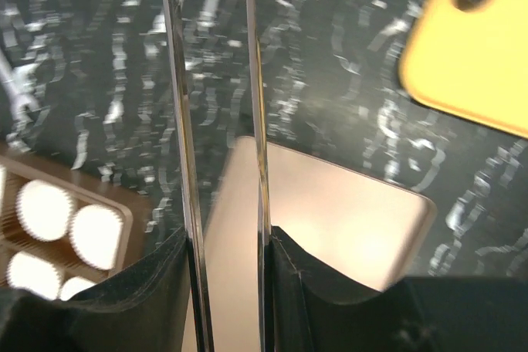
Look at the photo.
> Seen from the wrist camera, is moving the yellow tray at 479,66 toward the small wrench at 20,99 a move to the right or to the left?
left
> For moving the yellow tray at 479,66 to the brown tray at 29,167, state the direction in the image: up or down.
down
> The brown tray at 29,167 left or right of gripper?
left
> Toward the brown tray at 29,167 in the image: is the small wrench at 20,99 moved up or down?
down
